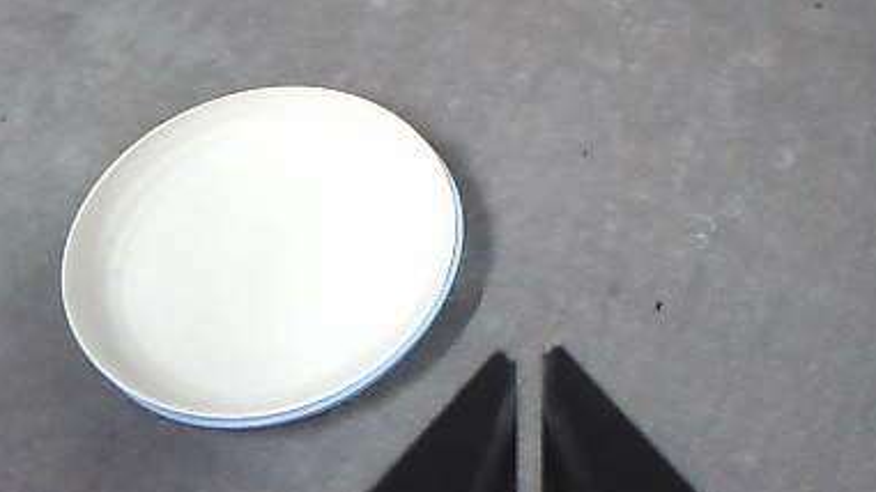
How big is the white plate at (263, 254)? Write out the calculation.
Actual size ≈ 19.7 cm
Opposite edges: (126, 392), (399, 118)
Size in pixels = sqrt((399 - 126)^2 + (392 - 118)^2) = 387 px
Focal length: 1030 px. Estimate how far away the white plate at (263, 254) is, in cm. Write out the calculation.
Depth = focal length * actual size / size in pixels = 1030 * 19.7 / 387 = 52.4 cm
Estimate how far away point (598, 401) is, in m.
0.11
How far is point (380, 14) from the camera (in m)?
0.68
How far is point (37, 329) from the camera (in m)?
0.55
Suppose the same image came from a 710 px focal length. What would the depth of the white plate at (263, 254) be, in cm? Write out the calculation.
Depth = focal length * actual size / size in pixels = 710 * 19.7 / 387 = 36.1 cm
